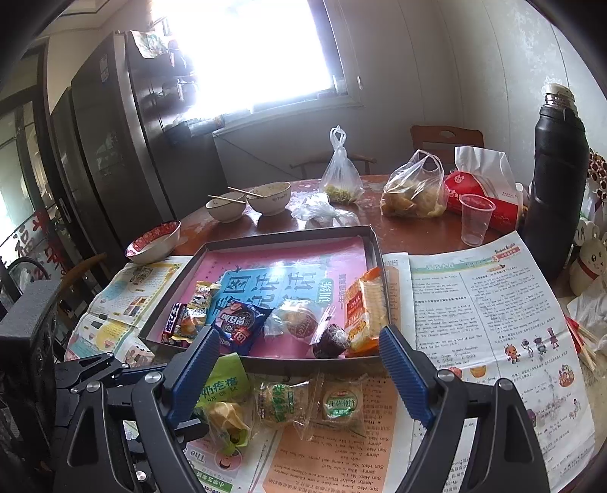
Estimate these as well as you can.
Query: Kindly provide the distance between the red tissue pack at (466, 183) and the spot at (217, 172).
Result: About 134.0 centimetres
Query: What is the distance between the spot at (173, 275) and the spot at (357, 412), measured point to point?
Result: About 41.8 centimetres
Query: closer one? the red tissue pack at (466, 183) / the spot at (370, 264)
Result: The spot at (370, 264)
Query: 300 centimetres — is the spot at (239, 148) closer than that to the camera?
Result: Yep
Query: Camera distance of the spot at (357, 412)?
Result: About 15.5 centimetres
